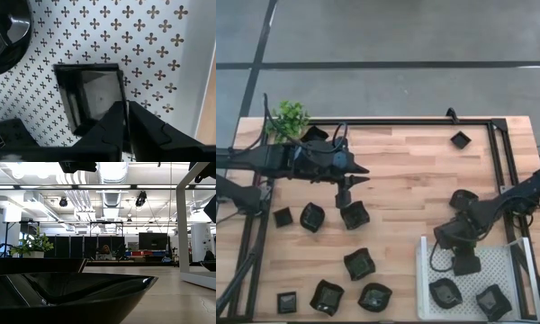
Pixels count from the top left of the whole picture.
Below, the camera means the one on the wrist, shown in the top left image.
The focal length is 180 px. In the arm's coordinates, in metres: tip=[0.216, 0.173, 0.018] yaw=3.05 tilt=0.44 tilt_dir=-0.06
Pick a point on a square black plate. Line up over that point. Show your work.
Square black plate: at (89, 95)
Where the gripper would land: (140, 95)
Offset right in the image ≈ -0.041 m
Offset up in the image ≈ -0.007 m
Image right, in the arm's axes = (cos(yaw), sin(yaw)) = (cos(3.05), sin(3.05)) = (-0.996, 0.091)
Image up, in the arm's axes = (-sin(yaw), cos(yaw)) = (-0.091, -0.996)
Move = offset right * image right + offset up * image up = -0.041 * (-0.996, 0.091) + (-0.007) * (-0.091, -0.996) = (0.041, 0.003) m
Goal = tip + move = (0.216, 0.173) + (0.041, 0.003) = (0.257, 0.176) m
Distance to move = sqrt(0.041^2 + 0.003^2) = 0.041 m
Lined up before the move (within 0.02 m)? 0.041 >= 0.02, so no
